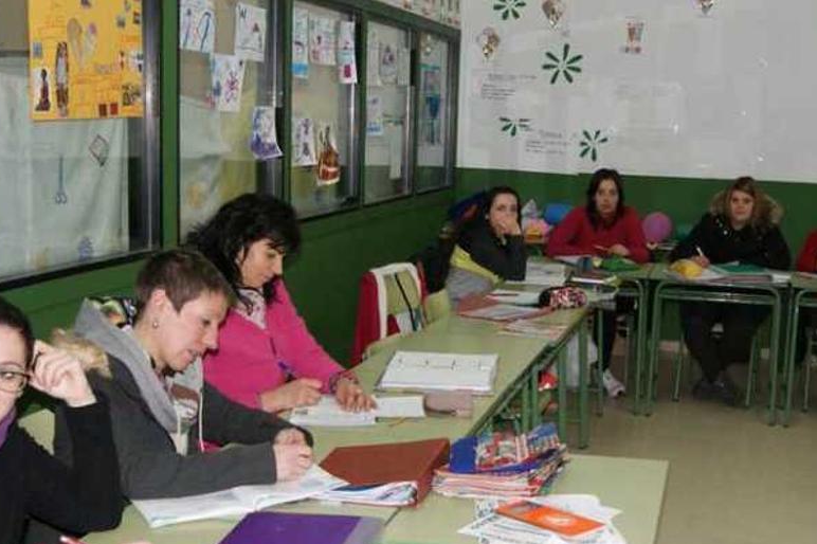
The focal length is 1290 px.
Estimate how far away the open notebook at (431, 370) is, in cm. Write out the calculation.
Edge pixels: (384, 369), (497, 374)
Actual size ≈ 34.9 cm
Size in the image = √((497 − 384)² + (374 − 369)²) = 113 px
Distance = focal length × actual size / size in the image = 1290 × 34.9 / 113 = 398.4 cm
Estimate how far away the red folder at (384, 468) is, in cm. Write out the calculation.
Edge pixels: (320, 464), (448, 452)
Actual size ≈ 29.2 cm
Size in the image = √((448 − 320)² + (464 − 452)²) = 129 px
Distance = focal length × actual size / size in the image = 1290 × 29.2 / 129 = 292.0 cm
